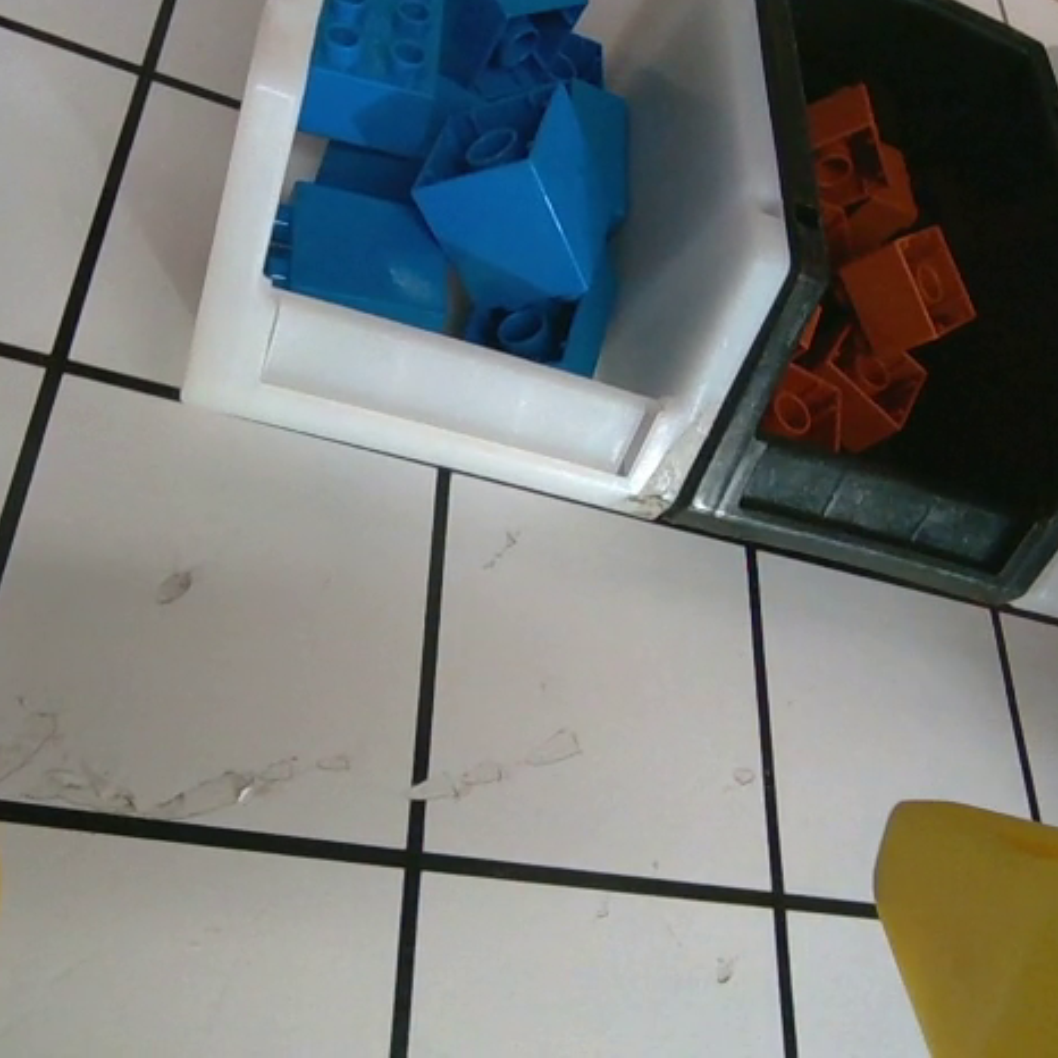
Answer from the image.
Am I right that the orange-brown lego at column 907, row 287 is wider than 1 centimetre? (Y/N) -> Y
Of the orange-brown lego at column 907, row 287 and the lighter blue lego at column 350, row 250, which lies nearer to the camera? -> the lighter blue lego
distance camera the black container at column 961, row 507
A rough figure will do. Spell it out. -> twenty-four centimetres
